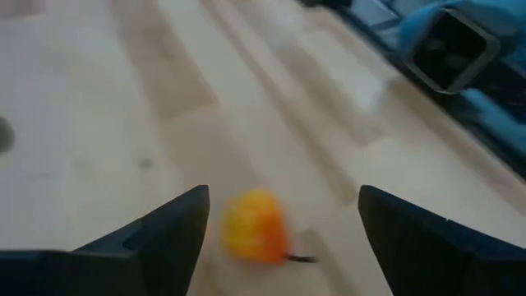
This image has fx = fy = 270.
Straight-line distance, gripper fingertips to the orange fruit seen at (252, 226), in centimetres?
About 1.9 cm from the orange fruit seen at (252, 226).
